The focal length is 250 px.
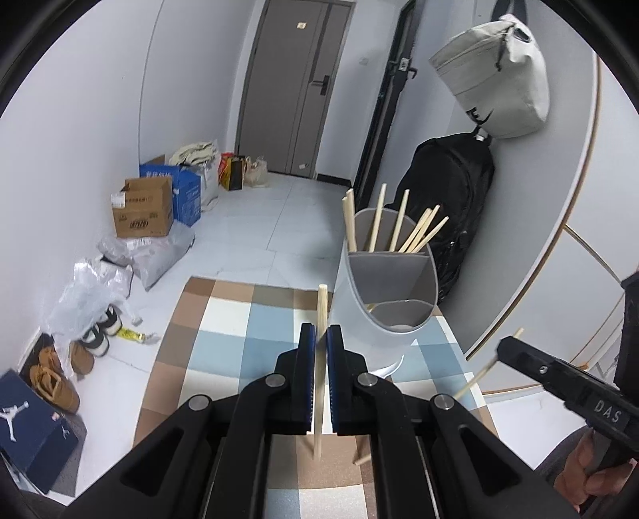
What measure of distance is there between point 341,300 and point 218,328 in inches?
6.74

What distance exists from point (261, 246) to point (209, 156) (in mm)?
615

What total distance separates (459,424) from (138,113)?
140.7cm

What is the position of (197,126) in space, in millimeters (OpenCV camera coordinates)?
(-900, -1087, 1431)

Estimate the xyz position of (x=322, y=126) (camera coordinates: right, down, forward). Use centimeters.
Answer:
(3.2, -141.3, 208.0)

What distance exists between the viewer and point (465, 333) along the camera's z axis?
46.4 cm

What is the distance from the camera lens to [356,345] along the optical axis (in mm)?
250

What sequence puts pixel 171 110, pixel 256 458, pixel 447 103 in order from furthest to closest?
1. pixel 171 110
2. pixel 447 103
3. pixel 256 458

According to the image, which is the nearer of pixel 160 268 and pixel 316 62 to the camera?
pixel 160 268

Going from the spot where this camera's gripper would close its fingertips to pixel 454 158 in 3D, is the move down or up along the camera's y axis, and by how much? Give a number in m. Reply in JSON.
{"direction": "up", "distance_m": 0.261}

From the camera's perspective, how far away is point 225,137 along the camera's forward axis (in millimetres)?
2057

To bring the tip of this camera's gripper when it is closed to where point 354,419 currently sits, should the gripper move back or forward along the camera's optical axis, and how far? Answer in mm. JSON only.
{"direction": "back", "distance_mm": 67}

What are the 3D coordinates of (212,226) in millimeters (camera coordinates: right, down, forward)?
(-610, -261, 1298)

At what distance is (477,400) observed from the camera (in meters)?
0.272

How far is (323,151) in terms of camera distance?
2238 millimetres

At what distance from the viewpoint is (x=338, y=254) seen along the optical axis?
52.67 inches

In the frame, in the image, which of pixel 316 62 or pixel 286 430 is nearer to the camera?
pixel 286 430

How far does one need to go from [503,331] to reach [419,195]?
1.128 feet

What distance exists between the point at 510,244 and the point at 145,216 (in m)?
1.201

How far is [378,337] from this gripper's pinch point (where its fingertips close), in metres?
0.118

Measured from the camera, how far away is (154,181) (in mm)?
863

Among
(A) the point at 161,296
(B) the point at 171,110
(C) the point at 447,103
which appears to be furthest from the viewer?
(B) the point at 171,110

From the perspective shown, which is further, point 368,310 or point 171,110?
point 171,110

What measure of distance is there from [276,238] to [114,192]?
0.904m

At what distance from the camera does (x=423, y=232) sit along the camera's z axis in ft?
0.873

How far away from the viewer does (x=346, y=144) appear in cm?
218.1

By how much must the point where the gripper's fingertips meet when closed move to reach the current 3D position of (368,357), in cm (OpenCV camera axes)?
(5.3, 5.7, 12.3)
